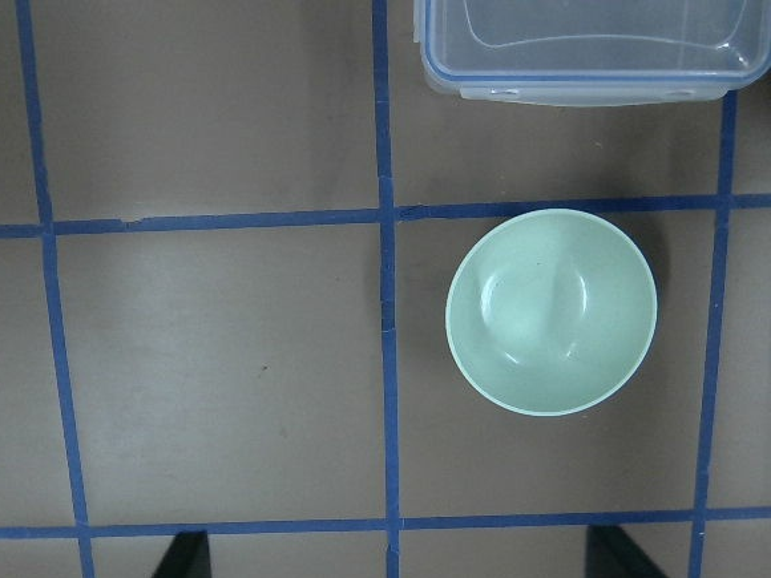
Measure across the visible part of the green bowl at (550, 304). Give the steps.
True size ≈ 13.3 cm
Opposite edges: (445, 312), (656, 312)
Apparent size = 656 - 445 = 211 px
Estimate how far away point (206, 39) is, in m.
0.421
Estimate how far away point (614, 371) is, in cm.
41.1
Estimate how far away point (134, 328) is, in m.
0.458
